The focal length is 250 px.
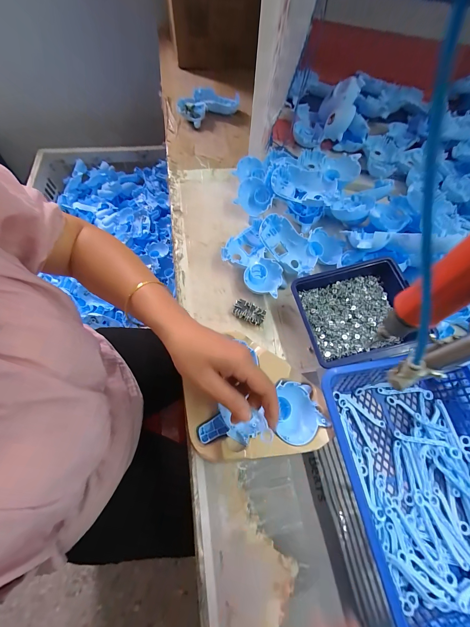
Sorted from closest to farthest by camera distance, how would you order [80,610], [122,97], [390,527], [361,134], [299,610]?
[299,610] < [390,527] < [361,134] < [80,610] < [122,97]

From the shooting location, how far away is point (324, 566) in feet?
0.936

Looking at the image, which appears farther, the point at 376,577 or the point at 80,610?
the point at 80,610

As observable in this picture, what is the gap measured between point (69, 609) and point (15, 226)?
3.764 feet

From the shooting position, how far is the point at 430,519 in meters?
0.309

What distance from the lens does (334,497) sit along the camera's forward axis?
0.320 metres

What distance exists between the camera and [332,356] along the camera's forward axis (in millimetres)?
358

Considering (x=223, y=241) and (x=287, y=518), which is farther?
(x=223, y=241)

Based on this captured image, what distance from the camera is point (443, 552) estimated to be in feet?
0.962

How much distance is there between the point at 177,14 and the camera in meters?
0.757

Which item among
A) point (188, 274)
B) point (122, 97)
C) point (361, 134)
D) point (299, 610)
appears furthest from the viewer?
point (122, 97)

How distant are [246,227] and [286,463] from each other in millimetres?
402

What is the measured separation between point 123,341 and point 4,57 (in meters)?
1.675

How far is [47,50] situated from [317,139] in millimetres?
1420

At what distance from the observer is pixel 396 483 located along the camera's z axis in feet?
1.079

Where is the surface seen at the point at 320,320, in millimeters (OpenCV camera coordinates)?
(133, 10, 387)

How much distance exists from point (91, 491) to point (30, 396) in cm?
23.0

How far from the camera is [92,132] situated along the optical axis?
4.298 feet

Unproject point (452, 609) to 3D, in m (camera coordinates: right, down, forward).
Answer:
(0.235, 0.320, 0.271)

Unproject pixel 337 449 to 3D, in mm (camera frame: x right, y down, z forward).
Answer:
(142, 189, 348)

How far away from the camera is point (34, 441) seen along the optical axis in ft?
0.623

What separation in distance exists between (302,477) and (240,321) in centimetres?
23.2

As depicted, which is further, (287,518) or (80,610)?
(80,610)
